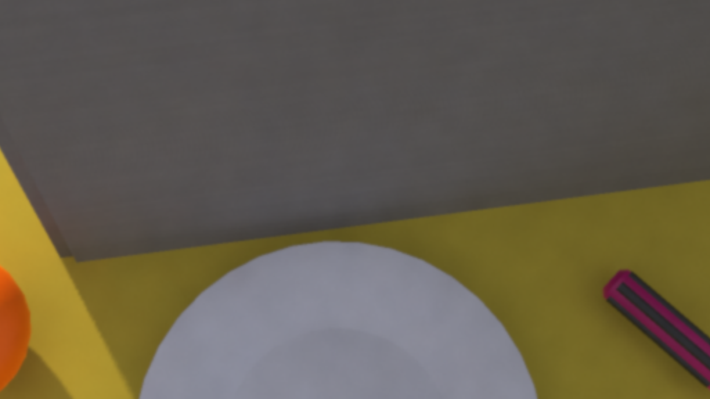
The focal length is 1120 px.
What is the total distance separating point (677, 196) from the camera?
595 millimetres

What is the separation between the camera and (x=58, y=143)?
43.5cm

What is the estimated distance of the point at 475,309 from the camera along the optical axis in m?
0.55

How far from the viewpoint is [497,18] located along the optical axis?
0.40 metres

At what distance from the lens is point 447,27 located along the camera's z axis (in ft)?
1.31

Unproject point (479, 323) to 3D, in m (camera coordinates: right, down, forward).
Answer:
(0.061, 0.060, 0.547)

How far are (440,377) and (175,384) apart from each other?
0.13 meters

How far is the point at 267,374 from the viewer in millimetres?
541

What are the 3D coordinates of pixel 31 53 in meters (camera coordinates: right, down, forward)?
(-0.108, -0.049, 0.370)

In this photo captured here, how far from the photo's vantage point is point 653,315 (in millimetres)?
548

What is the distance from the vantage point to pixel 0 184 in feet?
1.88
